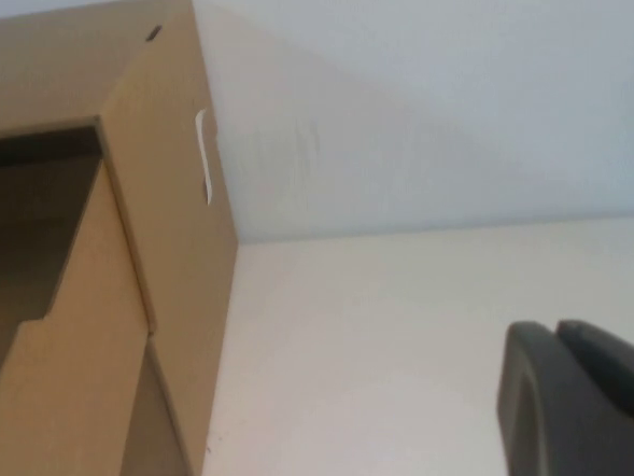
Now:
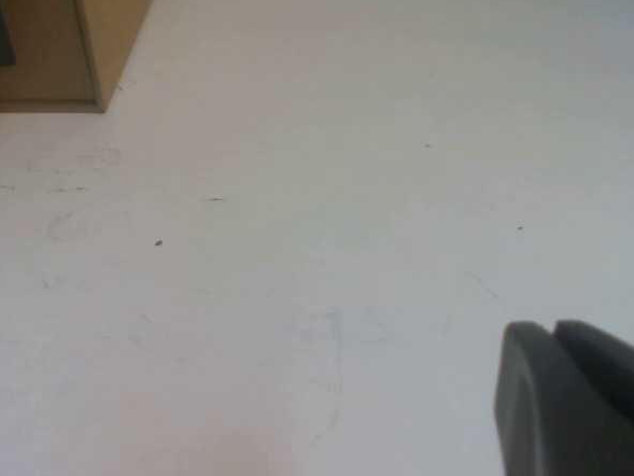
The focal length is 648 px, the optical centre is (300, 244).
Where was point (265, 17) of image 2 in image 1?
[330, 327]
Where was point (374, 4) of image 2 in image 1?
[428, 297]
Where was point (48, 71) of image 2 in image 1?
[148, 459]
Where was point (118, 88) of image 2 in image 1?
[208, 447]
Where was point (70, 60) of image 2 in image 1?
[166, 450]
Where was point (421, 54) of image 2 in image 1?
[483, 365]
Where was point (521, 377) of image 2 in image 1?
on the gripper
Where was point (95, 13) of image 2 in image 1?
[185, 403]
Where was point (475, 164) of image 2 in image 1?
out of view
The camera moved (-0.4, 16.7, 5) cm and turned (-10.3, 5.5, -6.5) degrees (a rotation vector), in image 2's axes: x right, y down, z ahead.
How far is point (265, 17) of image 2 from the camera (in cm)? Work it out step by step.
Match in image 1: (330, 327)
Lens distortion: small
Corrected for the turn = (330, 327) rotated by (10.3, -5.5, 6.5) degrees = (265, 210)
Disparity in y = 210 − 17 = 193 px
Pixels from centre = 210 − 244 = -34 px
Depth = (focal length × move down − pixels from centre × move ahead) / disparity = (648 × 16.7 − (-34) × 5) / 193 = (10821.6 − (-170)) / 193 = 10991.6 / 193 = 57.0 cm
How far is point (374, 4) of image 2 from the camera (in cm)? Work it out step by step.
Match in image 1: (428, 297)
Lens distortion: small
Corrected for the turn = (428, 297) rotated by (10.3, -5.5, 6.5) degrees = (364, 191)
Disparity in y = 191 − 4 = 187 px
Pixels from centre = 191 − 244 = -53 px
Depth = (focal length × move down − pixels from centre × move ahead) / disparity = (648 × 16.7 − (-53) × 5) / 187 = (10821.6 − (-265)) / 187 = 11086.6 / 187 = 59.3 cm
